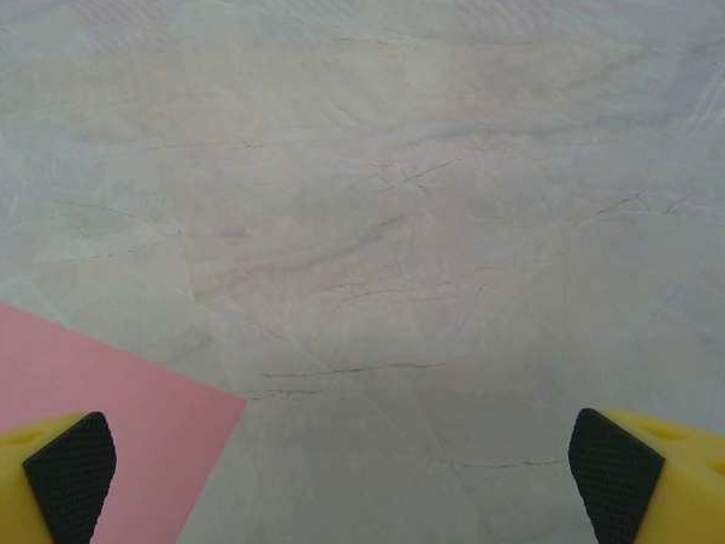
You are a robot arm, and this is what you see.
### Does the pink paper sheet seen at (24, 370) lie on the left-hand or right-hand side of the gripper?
Left.

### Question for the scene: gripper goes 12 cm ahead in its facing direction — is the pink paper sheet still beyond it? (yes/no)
No.

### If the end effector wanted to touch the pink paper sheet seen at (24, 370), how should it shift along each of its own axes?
Left 12.0 cm, down 4.5 cm and forward 7.3 cm.

